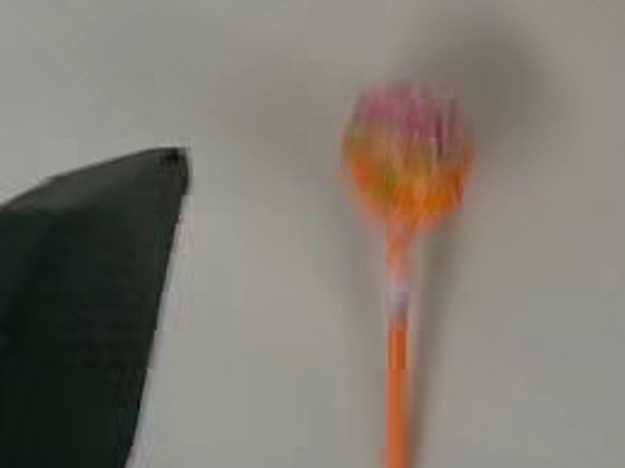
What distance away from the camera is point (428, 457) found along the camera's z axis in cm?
19.4

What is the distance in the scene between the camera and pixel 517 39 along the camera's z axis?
0.598 ft

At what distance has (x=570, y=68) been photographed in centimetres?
17.8

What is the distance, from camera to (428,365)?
19.3cm

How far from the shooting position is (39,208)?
77 millimetres

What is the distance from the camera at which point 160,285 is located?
102 mm

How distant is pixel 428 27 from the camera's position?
7.40 inches

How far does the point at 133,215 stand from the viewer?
91 millimetres

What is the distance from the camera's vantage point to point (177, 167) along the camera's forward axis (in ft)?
0.347
